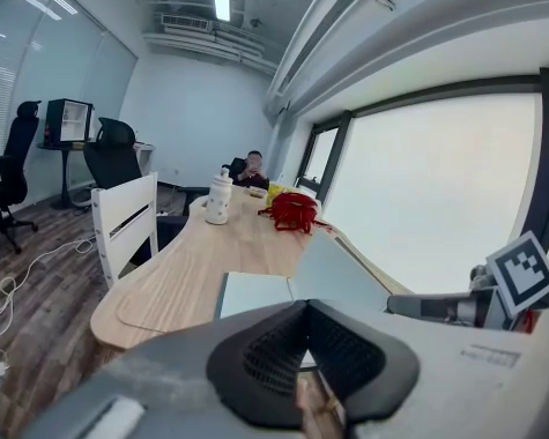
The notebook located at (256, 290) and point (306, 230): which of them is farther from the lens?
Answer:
point (306, 230)
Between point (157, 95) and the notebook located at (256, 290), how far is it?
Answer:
4.011 m
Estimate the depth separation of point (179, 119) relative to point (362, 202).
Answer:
1.583 m
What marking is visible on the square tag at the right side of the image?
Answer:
The tag bears a black-and-white pattern of blocky squares resembling a fiducial marker.
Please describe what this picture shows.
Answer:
A wide-angle view from behind a gripper shows an office with a long table holding an open book, a white bottle and a red bag, while a person sits at the far end near large windows.
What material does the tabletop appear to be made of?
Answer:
Light-coloured wood
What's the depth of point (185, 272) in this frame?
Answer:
0.345 m
